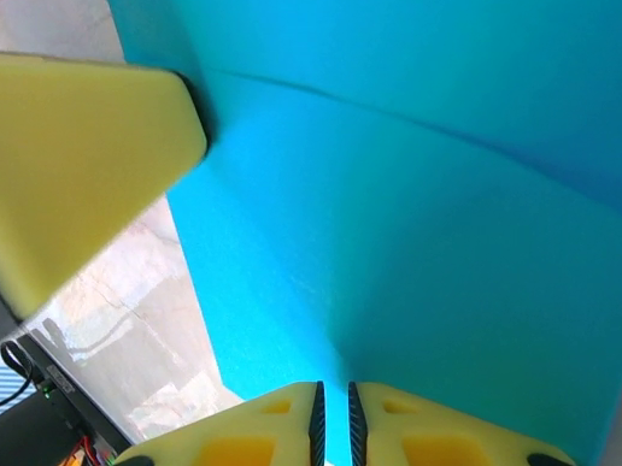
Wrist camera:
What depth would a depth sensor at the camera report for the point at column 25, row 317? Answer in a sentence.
Looking through the camera, the point at column 25, row 317 is about 6.4 centimeters away.
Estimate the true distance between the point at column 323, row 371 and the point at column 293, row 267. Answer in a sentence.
distance from the point at column 323, row 371 to the point at column 293, row 267 is roughly 2.5 centimeters
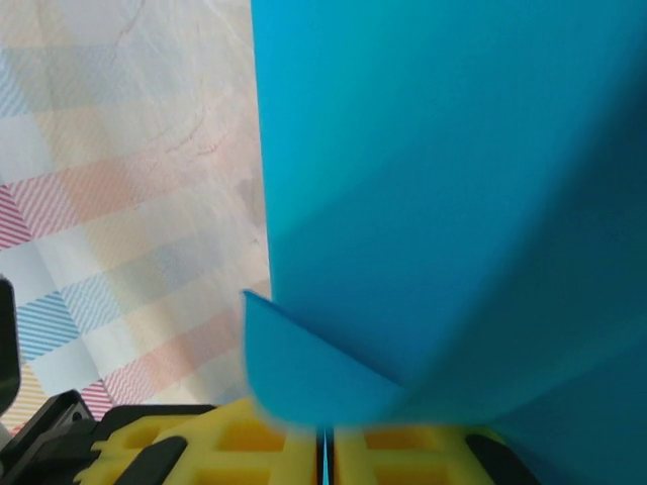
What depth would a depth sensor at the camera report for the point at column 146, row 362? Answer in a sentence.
Looking through the camera, the point at column 146, row 362 is about 27.3 centimeters away.
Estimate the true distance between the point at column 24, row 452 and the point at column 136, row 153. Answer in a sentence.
distance from the point at column 24, row 452 to the point at column 136, row 153 is roughly 11.0 centimeters
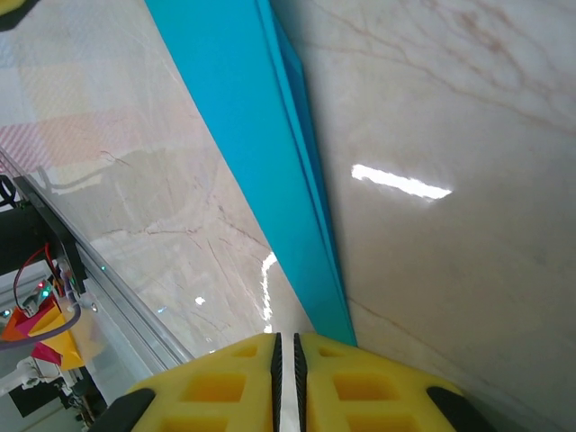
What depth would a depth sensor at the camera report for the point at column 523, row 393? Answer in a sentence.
Looking through the camera, the point at column 523, row 393 is about 5.5 centimeters away.
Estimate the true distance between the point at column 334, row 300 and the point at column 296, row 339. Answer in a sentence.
distance from the point at column 334, row 300 to the point at column 296, row 339 is roughly 1.5 centimeters
